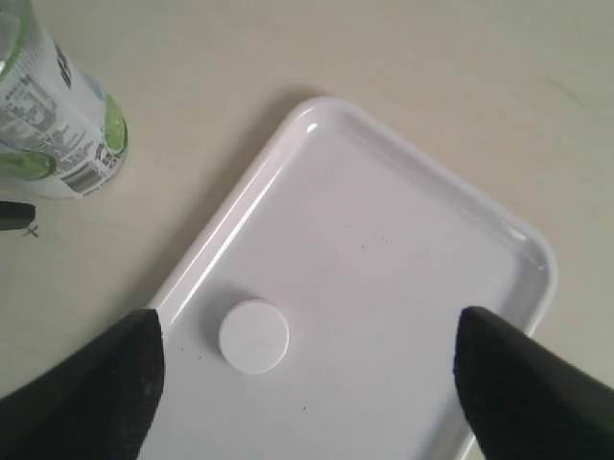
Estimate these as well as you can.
According to the wrist camera, the label sits relative to the claw's center line at 3.7cm up.
Only counting the approach direction, the label is forward of the fingertip plane by 10.4cm.
The lateral move that lines the hand up with the label is 10.4cm to the left.
